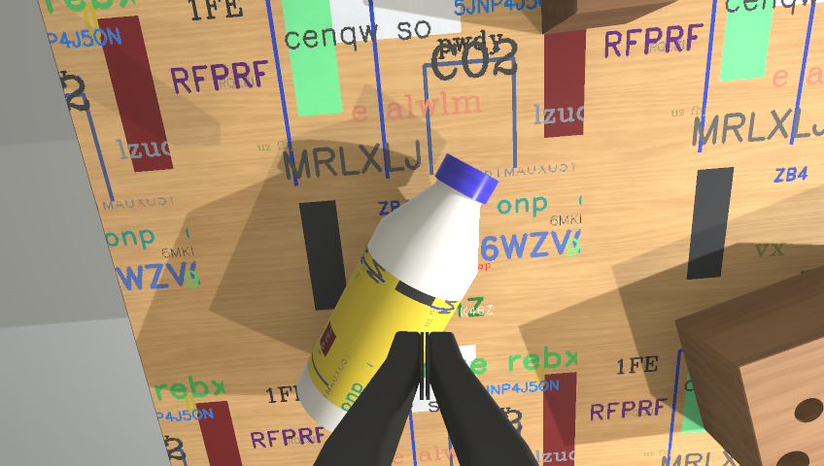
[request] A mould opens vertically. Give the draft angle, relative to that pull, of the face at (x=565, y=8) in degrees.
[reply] 0°
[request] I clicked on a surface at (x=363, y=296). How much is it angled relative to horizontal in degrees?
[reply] 45°
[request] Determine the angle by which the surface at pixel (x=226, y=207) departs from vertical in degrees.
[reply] 90°
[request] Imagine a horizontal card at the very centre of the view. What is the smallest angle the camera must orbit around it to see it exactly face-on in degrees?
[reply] 15°
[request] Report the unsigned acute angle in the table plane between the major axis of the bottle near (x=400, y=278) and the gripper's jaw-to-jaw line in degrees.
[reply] 62°
